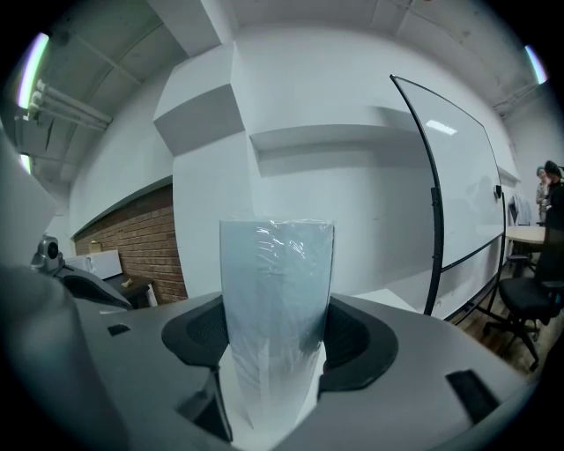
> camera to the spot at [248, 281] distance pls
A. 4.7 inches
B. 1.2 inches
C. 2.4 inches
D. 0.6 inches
C
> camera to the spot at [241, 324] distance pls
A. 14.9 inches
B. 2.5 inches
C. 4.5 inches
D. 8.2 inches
B
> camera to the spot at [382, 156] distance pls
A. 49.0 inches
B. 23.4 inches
B
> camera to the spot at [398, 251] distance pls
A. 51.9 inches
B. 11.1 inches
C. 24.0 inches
C
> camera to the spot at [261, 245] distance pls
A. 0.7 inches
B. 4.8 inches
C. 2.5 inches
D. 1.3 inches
C
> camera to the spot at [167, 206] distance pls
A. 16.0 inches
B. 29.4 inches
B
